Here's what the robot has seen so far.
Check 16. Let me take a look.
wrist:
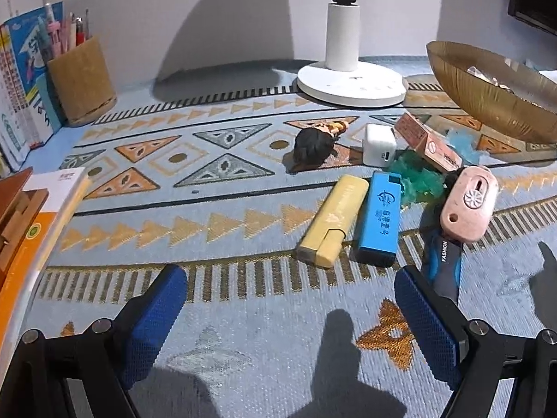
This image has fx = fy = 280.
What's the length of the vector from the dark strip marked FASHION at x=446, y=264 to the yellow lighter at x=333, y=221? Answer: Around 7.7cm.
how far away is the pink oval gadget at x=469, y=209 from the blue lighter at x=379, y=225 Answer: Around 6.3cm.
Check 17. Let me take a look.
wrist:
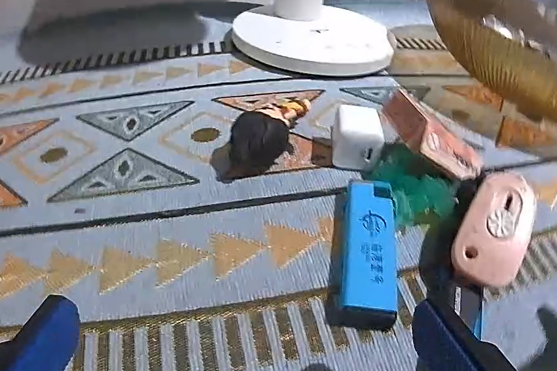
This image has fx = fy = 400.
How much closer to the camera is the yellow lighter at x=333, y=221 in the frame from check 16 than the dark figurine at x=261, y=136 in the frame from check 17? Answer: 3.2cm.
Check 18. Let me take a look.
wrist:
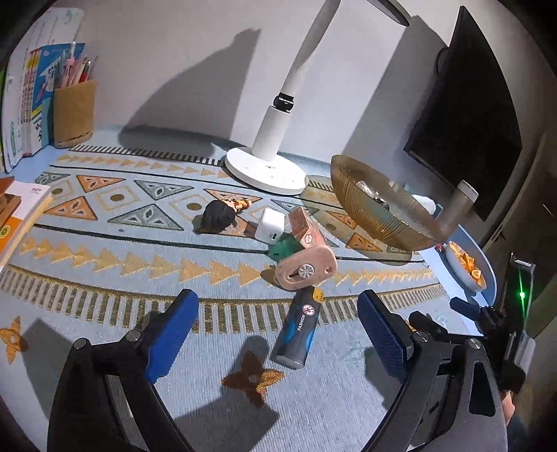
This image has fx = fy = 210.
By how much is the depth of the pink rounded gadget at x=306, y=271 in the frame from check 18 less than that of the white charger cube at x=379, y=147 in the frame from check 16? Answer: 3.9cm.
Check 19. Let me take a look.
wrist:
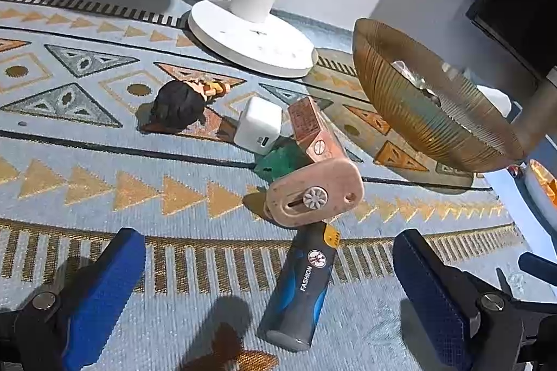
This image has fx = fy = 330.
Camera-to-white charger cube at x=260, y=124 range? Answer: Around 22.0cm.
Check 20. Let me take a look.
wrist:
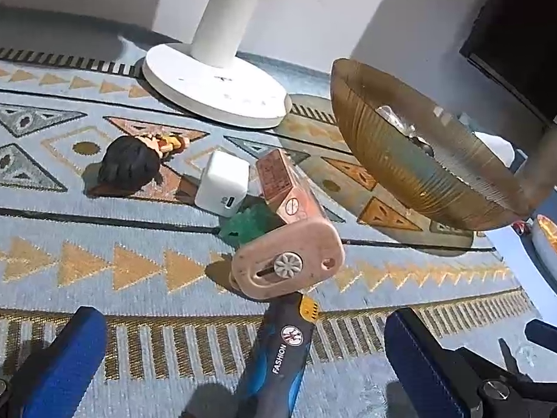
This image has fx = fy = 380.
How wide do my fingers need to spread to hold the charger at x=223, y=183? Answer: Around 2.8cm.
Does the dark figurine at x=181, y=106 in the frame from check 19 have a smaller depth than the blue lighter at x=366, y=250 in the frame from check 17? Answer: No.
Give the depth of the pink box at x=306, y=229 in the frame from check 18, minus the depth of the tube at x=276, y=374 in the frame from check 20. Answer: 5.8cm.
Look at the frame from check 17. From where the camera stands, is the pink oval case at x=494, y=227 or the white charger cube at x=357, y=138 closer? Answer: The pink oval case.
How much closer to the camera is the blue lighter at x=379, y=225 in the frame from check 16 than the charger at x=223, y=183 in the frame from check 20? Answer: 4.3cm.
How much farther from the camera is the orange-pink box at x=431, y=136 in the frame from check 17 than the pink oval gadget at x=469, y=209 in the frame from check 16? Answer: 2.9cm.
